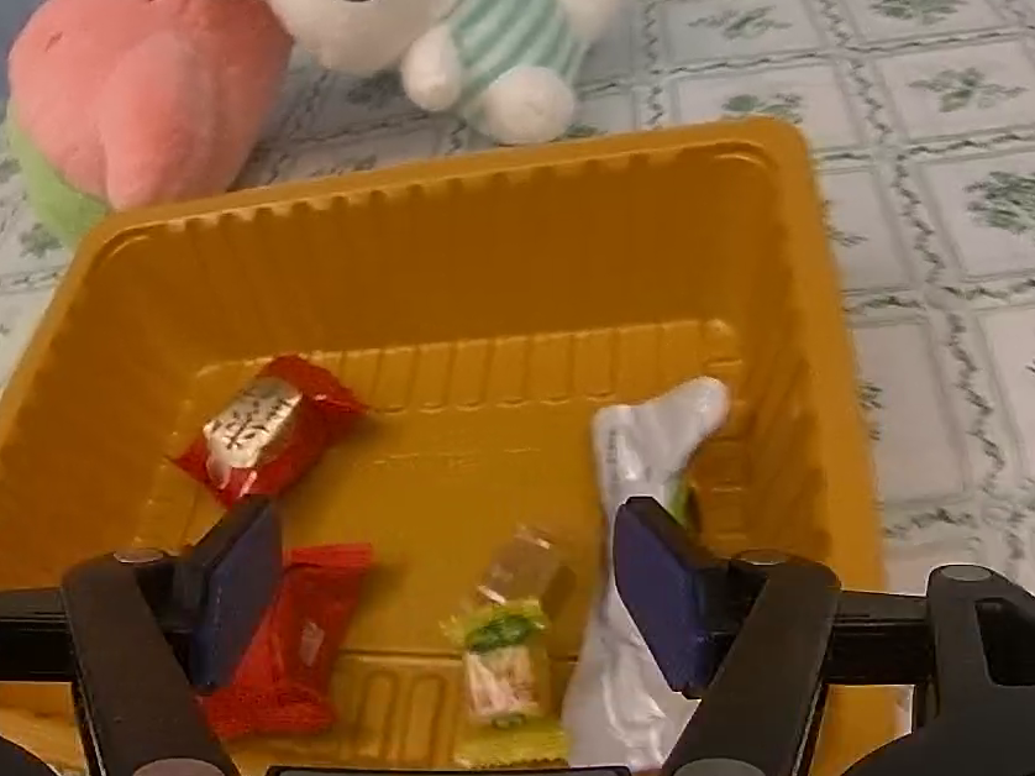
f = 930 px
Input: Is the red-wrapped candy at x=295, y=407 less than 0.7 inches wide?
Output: No.
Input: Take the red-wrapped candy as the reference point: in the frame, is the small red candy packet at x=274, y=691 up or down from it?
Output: Down.
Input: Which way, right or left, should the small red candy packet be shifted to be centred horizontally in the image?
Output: Right.
